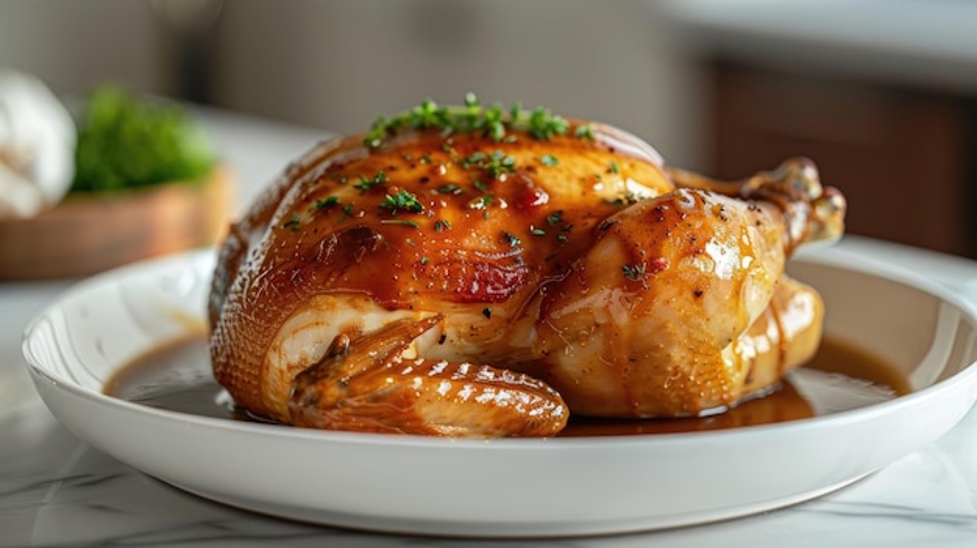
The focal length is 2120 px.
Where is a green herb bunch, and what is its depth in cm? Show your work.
Pixel: (136, 144)
Edge pixels: (78, 141), (211, 149)
Apparent size = sqrt((211 - 78)^2 + (149 - 141)^2) = 133 px
True size ≈ 7.0 cm
Depth = focal length * true size / apparent size = 2120 * 7.0 / 133 = 111.6 cm
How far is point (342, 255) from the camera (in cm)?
70.1
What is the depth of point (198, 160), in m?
1.13
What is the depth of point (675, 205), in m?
0.71
